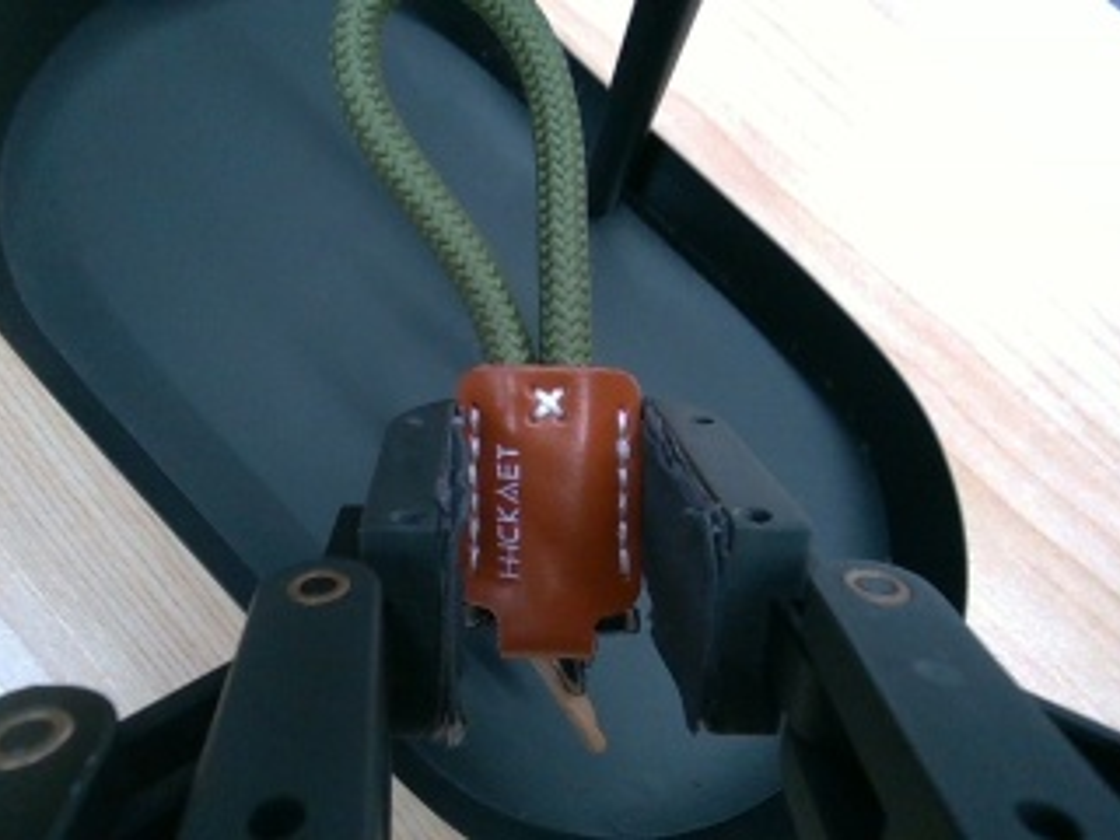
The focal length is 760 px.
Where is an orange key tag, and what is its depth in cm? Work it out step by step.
Position in the image: (551, 418)
Edge pixels: (549, 369), (549, 656)
Apparent size = 656 − 369 = 287 px
Actual size ≈ 3.8 cm
Distance = focal length × actual size / apparent size = 760 × 3.8 / 287 = 10.1 cm
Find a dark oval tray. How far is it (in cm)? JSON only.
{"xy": [211, 288], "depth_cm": 21.6}
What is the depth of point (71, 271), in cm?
21.6
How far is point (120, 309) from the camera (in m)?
0.21
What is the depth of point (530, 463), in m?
0.10
